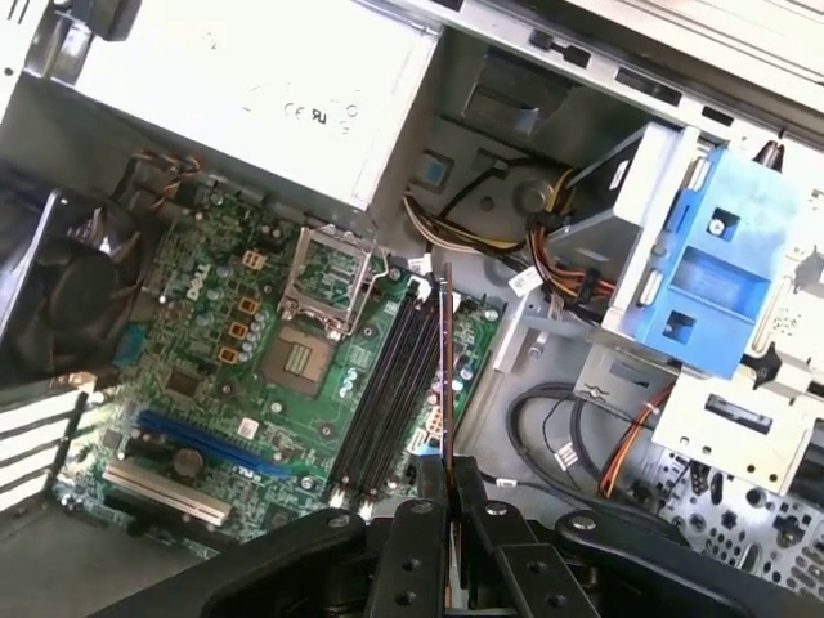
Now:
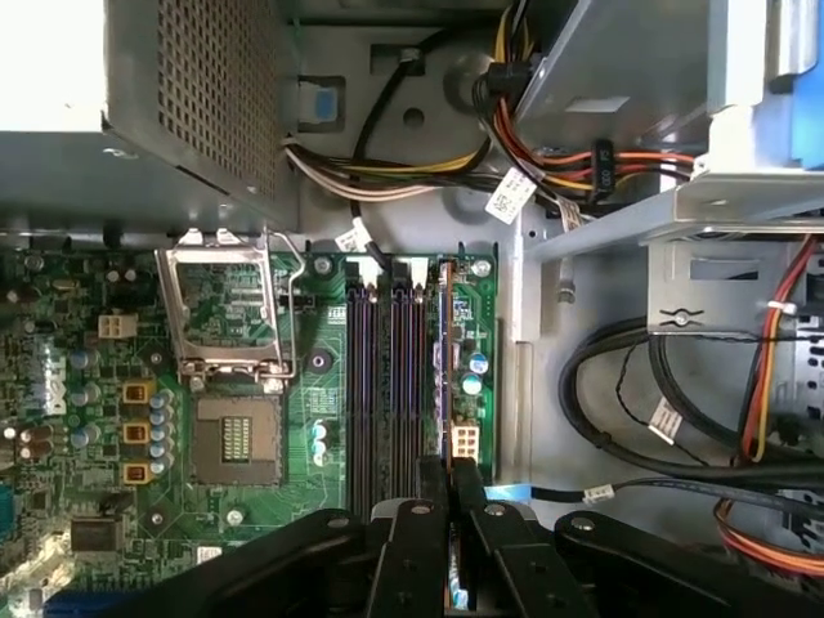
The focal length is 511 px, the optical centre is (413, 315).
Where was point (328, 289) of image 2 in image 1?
[392, 289]
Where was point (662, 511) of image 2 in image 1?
[542, 512]
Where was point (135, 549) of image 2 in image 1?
[205, 402]
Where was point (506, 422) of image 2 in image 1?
[468, 416]
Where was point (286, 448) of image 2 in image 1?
[325, 377]
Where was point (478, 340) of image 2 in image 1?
[471, 358]
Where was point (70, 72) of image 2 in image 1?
[362, 184]
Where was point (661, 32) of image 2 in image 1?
[624, 246]
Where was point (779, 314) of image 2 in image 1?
[649, 412]
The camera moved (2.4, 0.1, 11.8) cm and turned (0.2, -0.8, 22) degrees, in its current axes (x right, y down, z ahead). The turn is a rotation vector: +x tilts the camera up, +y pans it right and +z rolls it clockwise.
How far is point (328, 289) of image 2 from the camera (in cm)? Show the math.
Match in image 1: (392, 289)
Lens distortion: small
Corrected for the turn = (392, 289) rotated by (-0.2, 0.8, -22) degrees = (391, 299)
Parallax in x = 391 - 328 = 63 px
Pixels from centre = 391 - 413 = -22 px
Depth = (focal length * move right - pixels from centre * move ahead) / parallax = (511 * 2.4 - (-22) * 11.8) / 63 = (1226.4 - (-259.6)) / 63 = 1486 / 63 = 23.6 cm
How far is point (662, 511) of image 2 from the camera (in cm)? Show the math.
Match in image 1: (542, 512)
Lens distortion: small
Corrected for the turn = (542, 512) rotated by (-0.2, 0.8, -22) degrees = (615, 450)
Parallax in y = 450 - 511 = -61 px
Pixels from centre = 450 - 315 = 135 px
Depth = (focal length * move down - pixels from centre * move ahead) / parallax = (511 * 0.1 - 135 * 11.8) / (-61) = (51.1 - 1593) / (-61) = -1541.9 / (-61) = 25.3 cm
